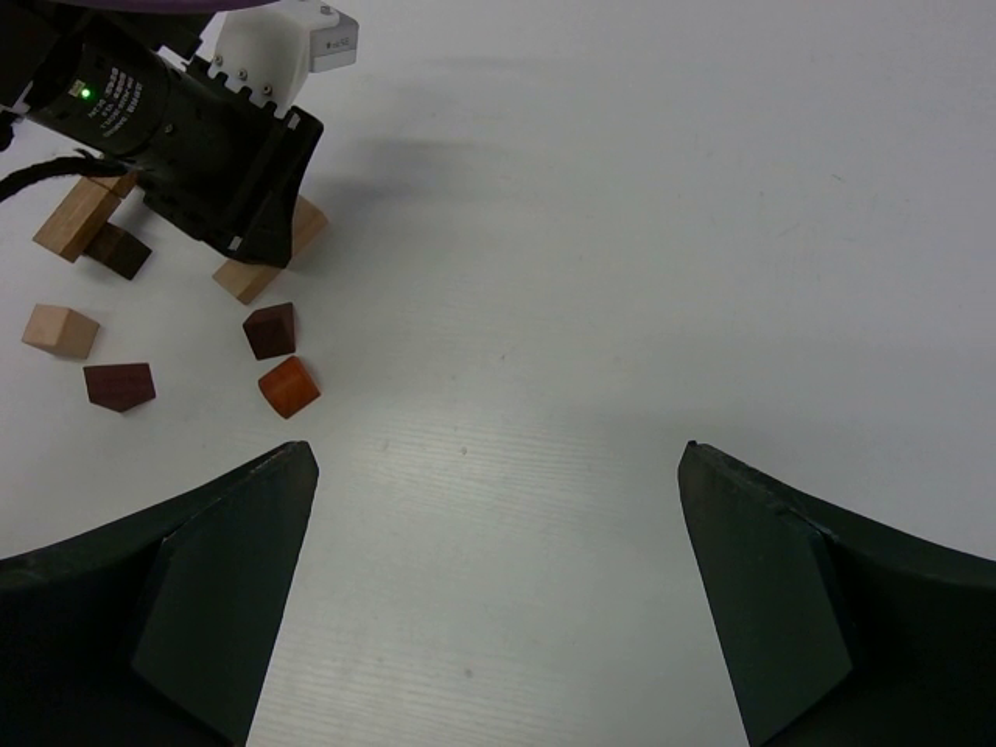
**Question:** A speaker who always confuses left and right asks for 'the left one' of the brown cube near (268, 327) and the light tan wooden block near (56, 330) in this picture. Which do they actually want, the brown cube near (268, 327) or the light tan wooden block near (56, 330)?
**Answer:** The brown cube.

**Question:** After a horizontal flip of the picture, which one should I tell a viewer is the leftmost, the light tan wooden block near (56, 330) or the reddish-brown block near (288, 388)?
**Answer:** The reddish-brown block.

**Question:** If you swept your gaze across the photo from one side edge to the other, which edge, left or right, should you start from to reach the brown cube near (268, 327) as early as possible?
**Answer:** Left.

